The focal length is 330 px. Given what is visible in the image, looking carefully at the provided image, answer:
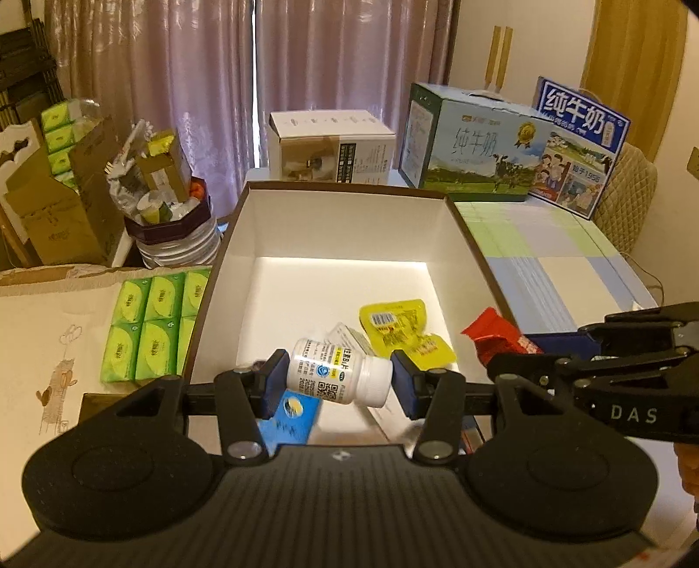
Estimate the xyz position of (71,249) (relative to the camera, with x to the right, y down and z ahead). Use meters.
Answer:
(-0.785, -0.082, 0.705)

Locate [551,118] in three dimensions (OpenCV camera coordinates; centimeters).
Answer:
(43.1, -32.4, 50.2)

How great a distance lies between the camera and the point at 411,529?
39 mm

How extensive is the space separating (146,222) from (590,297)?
3.451 ft

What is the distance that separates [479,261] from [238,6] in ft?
4.140

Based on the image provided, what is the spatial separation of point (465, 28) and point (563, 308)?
3.757 ft

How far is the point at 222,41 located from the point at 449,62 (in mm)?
935

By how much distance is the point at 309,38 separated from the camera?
1021 millimetres

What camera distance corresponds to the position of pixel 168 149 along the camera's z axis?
0.745 meters

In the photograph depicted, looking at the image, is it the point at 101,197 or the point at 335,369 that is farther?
the point at 101,197

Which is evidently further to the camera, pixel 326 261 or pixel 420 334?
pixel 326 261

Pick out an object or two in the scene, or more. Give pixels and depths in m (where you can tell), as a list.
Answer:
- brown box [350,190]: 0.356 m
- full bin [171,227]: 0.823 m
- red candy packet [498,339]: 0.159 m
- white pill bottle [339,377]: 0.127 m
- yellow pouch [400,326]: 0.339 m
- small white carton [350,339]

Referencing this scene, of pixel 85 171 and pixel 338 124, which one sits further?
pixel 85 171

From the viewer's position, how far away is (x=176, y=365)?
47.2 cm

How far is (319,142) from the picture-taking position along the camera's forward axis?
42.3cm

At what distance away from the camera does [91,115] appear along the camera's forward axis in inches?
29.90

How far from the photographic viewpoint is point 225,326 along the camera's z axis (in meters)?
0.272

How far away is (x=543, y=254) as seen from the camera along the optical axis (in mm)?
479
